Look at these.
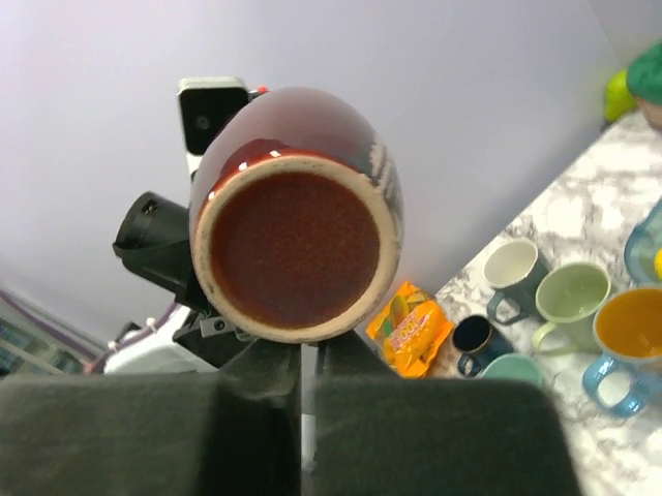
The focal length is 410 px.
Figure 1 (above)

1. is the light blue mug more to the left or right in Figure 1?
right
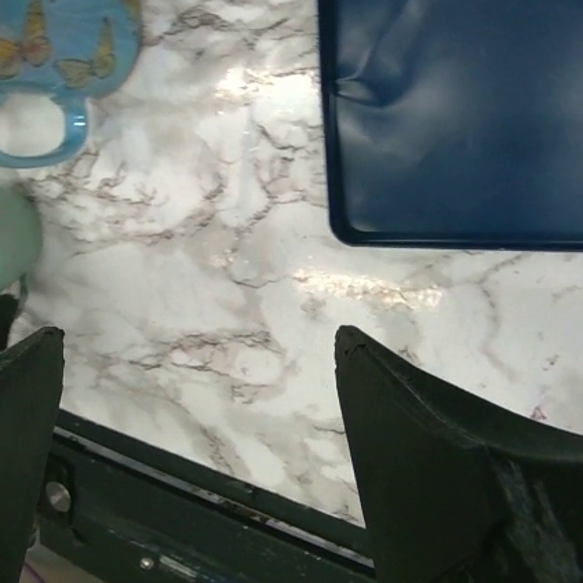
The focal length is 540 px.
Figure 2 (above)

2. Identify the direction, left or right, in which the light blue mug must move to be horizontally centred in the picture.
right
